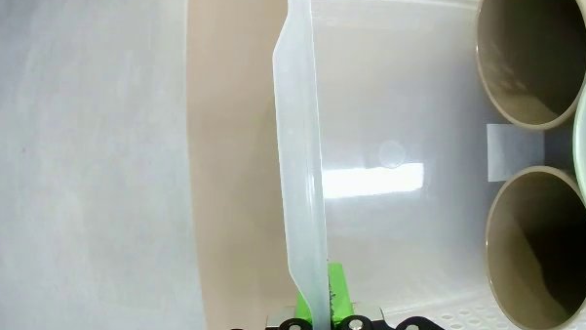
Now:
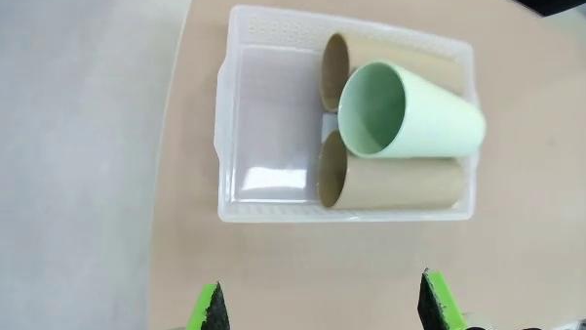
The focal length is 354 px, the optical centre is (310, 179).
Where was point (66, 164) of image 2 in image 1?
[150, 185]
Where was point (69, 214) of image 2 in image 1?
[163, 235]
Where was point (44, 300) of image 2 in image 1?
[149, 323]
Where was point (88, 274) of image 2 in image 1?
[192, 294]
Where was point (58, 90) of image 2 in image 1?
[125, 109]
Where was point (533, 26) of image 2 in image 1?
out of view
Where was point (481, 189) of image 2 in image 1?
out of view
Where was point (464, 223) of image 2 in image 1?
out of view
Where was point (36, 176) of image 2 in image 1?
[121, 201]
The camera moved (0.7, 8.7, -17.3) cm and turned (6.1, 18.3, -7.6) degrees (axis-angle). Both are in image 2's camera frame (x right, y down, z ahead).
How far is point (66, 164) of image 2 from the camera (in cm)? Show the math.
Same point in image 1: (150, 185)
Lens distortion: too large to triangulate
Depth ≈ 106.5 cm
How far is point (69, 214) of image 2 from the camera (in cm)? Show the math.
Same point in image 1: (163, 235)
Lens distortion: too large to triangulate
Depth ≈ 106.9 cm
